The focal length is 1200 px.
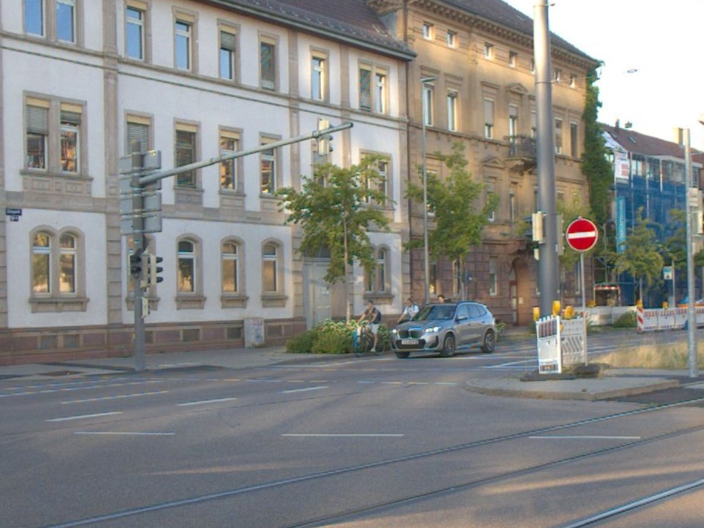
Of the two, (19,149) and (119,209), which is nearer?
(19,149)

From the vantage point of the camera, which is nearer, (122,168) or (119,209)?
(122,168)

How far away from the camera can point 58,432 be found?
15.4m

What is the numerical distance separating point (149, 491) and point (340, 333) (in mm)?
31202

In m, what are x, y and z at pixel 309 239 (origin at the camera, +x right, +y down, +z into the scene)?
(-1.52, -0.83, 42.68)

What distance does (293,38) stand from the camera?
4732 centimetres

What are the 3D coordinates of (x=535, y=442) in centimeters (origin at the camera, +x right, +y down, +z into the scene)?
(196, 181, 1280)

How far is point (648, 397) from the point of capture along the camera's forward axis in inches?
704

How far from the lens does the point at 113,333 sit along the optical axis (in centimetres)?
3816

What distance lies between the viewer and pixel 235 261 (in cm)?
4421

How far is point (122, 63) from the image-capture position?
39.3 meters

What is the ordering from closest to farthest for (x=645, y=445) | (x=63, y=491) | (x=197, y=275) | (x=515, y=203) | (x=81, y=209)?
(x=63, y=491)
(x=645, y=445)
(x=81, y=209)
(x=197, y=275)
(x=515, y=203)

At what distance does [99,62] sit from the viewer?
38208 millimetres

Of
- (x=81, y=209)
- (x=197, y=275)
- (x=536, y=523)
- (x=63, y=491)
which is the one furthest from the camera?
(x=197, y=275)

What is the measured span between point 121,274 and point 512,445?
2763cm

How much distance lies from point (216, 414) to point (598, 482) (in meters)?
8.48

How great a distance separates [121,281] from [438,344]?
10464 millimetres

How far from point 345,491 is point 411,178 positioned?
4513cm

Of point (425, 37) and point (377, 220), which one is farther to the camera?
point (425, 37)

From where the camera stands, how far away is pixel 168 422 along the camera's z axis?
1651 centimetres

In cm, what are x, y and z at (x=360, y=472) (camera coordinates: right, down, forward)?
(8, 180, 1085)

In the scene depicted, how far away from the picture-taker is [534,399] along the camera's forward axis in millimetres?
18016

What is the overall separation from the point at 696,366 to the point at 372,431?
10338 millimetres
